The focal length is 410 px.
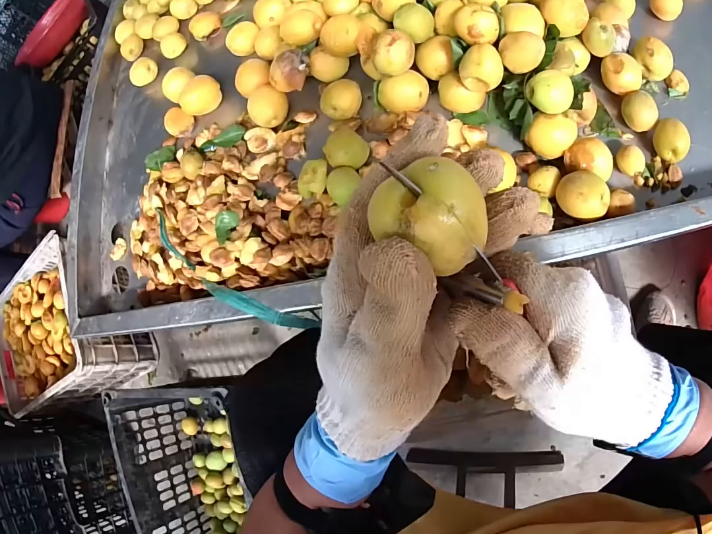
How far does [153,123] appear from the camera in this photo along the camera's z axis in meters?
0.565

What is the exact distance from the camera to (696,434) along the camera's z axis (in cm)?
15.8

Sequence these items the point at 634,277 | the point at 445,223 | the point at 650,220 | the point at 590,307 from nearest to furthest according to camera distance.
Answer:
the point at 445,223, the point at 590,307, the point at 650,220, the point at 634,277

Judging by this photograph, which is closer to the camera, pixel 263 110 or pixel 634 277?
pixel 263 110

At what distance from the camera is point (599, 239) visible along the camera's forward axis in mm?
310

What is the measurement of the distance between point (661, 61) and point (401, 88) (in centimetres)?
30.8

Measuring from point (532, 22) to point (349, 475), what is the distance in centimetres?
43.1

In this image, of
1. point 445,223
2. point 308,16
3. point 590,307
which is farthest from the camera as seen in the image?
point 308,16

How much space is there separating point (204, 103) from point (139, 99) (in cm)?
21.4

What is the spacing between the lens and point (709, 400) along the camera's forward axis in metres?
0.163

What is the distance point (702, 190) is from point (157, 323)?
64.5cm

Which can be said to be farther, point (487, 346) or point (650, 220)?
point (650, 220)

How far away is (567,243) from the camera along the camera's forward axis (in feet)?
1.043

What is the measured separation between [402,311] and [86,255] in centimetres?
60.3

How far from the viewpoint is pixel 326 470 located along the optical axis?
0.217 m

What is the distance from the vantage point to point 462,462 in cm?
72.2

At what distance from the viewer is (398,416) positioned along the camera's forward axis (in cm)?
18.4

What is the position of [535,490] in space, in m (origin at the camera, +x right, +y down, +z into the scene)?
(0.367, 0.480, 0.703)

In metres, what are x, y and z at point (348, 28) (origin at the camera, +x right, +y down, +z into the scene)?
(-0.012, -0.254, 0.384)

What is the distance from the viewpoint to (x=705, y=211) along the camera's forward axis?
27.9cm

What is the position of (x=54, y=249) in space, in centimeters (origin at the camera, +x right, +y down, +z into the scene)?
(-82.1, -3.0, 88.0)

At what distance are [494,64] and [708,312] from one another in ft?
2.195
